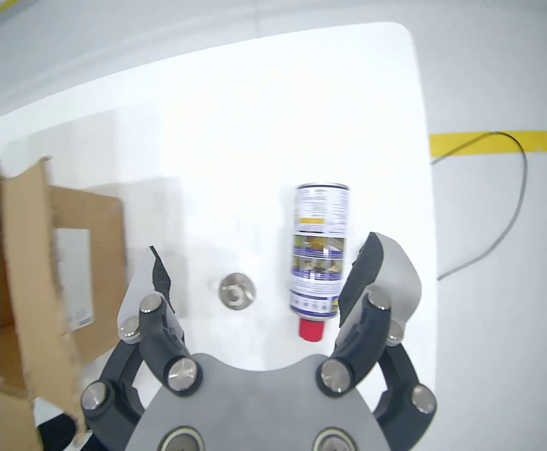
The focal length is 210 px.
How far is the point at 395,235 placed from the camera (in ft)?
0.940

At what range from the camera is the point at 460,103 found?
2.622 ft

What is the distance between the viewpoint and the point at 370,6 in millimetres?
880

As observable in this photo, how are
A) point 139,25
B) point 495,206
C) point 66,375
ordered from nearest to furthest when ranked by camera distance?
1. point 66,375
2. point 495,206
3. point 139,25

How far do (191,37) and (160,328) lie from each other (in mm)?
1392

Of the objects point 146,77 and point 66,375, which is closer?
point 66,375

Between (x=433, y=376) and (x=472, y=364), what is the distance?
0.858 meters

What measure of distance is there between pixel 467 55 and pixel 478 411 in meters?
1.551

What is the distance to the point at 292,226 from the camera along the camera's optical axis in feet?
1.007

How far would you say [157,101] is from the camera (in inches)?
13.17

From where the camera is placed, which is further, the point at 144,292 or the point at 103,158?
the point at 103,158

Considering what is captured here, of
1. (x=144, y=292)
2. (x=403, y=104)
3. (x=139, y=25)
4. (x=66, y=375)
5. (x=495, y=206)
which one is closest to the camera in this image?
(x=144, y=292)

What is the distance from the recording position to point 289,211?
0.307 m

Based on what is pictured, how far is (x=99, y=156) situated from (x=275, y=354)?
1.444ft

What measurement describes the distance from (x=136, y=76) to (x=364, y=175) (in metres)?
0.416

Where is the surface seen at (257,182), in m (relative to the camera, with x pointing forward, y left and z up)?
(0.314, 0.021, 0.060)

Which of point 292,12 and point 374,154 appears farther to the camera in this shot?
point 292,12

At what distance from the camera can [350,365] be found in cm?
6.1

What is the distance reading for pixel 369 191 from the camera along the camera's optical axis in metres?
0.292

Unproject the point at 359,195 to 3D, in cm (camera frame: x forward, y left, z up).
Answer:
(29.4, -12.6, 3.8)

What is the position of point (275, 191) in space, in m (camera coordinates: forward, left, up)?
(0.310, -0.007, 0.046)

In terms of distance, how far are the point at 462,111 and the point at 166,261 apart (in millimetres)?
1187

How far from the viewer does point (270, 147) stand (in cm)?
31.1
